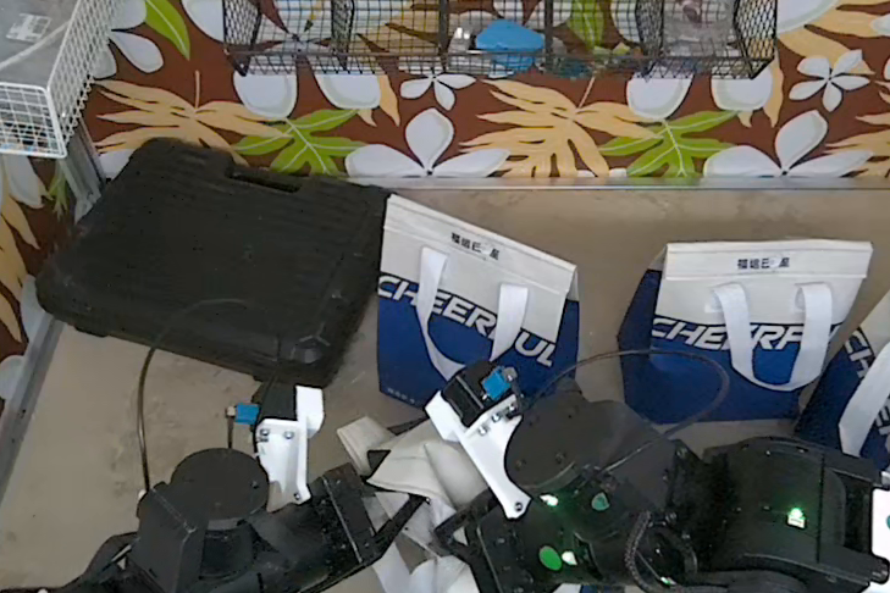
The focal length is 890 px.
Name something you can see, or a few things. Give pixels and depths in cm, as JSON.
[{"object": "black plastic tool case", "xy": [237, 266], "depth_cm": 104.8}, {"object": "blue object in basket", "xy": [510, 43], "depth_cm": 96.4}]
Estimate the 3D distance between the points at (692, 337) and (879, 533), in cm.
46.4
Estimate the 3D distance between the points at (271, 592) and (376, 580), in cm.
19.1
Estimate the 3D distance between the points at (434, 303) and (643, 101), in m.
0.48
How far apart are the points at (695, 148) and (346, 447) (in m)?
0.75
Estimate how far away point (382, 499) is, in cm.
67.1
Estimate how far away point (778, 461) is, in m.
0.44
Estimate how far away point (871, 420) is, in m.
0.80
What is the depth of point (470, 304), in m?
0.88
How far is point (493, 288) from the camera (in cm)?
82.5
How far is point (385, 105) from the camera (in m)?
1.18
